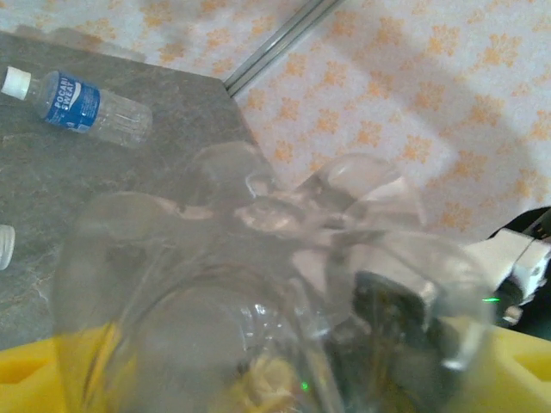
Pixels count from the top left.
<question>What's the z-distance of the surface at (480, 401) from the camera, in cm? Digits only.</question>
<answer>7.0</answer>
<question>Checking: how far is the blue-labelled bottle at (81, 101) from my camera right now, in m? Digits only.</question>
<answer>0.391</answer>
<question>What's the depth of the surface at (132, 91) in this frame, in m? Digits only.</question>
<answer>0.548</answer>
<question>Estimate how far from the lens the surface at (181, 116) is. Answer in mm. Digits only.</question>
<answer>613</answer>
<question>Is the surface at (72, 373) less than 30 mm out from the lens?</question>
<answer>No.</answer>
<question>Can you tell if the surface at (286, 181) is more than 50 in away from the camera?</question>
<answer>No.</answer>
